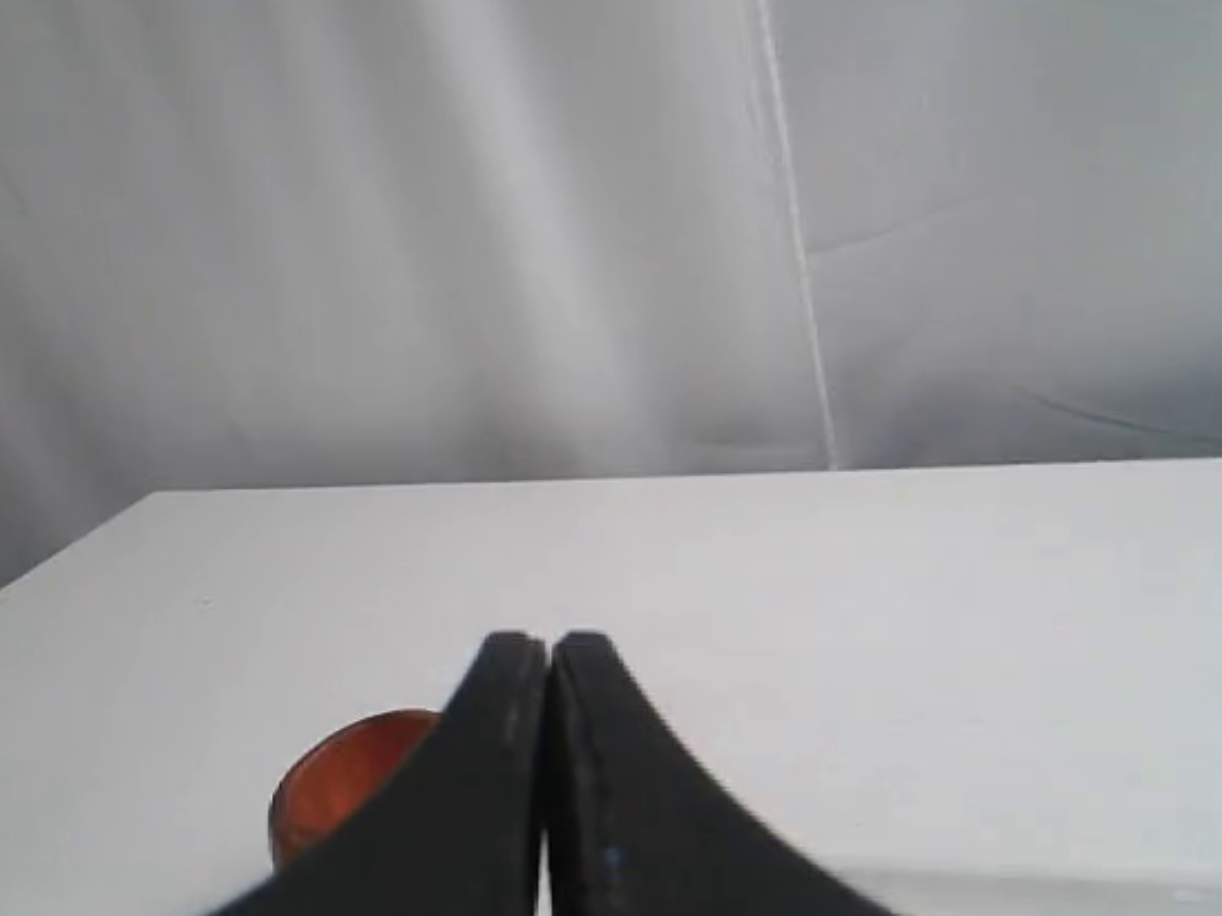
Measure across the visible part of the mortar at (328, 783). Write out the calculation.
Actual span ≈ 8.5 cm
Edge pixels: (269, 837), (412, 709)
Apparent span = √((412 - 269)² + (837 - 709)²) = 192 px
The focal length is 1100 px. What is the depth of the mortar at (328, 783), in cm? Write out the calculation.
Distance from the camera = focal length × actual span / apparent span = 1100 × 8.5 / 192 = 48.7 cm
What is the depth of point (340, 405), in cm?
111.4
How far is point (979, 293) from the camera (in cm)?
80.1
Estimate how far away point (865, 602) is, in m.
0.665
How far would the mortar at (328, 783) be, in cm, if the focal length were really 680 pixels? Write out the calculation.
Distance from the camera = focal length × actual span / apparent span = 680 × 8.5 / 192 = 30.1 cm
